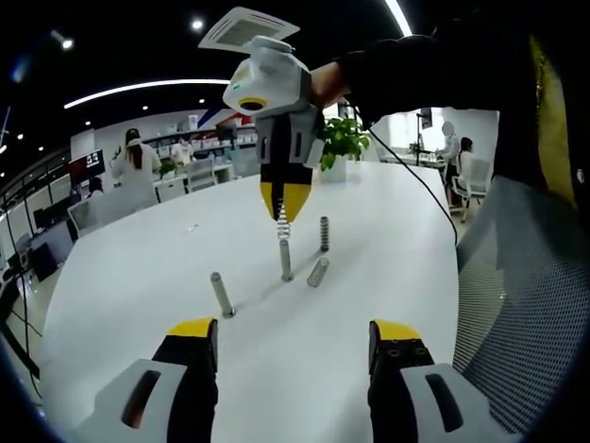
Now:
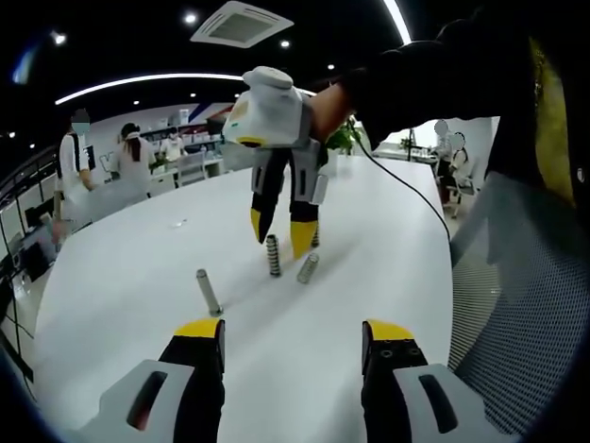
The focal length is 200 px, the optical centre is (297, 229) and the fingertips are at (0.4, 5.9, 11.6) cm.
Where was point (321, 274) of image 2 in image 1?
[331, 277]
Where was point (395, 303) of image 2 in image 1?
[401, 305]
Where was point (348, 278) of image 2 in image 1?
[357, 281]
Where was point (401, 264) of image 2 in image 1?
[408, 266]
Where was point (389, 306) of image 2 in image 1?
[396, 307]
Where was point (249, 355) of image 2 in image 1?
[257, 359]
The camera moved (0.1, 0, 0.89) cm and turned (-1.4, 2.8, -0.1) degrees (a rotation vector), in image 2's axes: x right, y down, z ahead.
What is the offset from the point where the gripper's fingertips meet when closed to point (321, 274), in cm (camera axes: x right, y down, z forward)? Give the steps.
Match in image 1: (331, 277)
Lens distortion: small
Corrected for the turn = (331, 277) rotated by (1.4, -2.8, 0.1) degrees = (321, 272)
Disparity in y = 272 - 274 = -2 px, too small to triangulate
Depth by eye: about 26.5 cm
Right of the camera = (x - centre x) * depth / focal length = (321 - 297) * 26.5 / 200 = 3.2 cm
Down from the camera = (y - centre y) * depth / focal length = (274 - 229) * 26.5 / 200 = 6.0 cm
Offset = (right, down, depth) - fingertips = (3.2, 6.0, 26.5) - (0.4, 5.9, 11.6) = (2.8, 0.1, 14.9) cm
Is that point where the fingertips would close? no
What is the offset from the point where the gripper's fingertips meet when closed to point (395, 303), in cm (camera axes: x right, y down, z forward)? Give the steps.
Match in image 1: (401, 305)
Lens distortion: too large to triangulate
Depth by eye: about 20.1 cm
Right of the camera: about 11.3 cm
Down from the camera: about 8.6 cm
Offset = (right, down, depth) - fingertips = (11.3, 8.6, 20.1) - (0.4, 5.9, 11.6) = (10.9, 2.7, 8.5) cm
Is that point where the fingertips would close? no
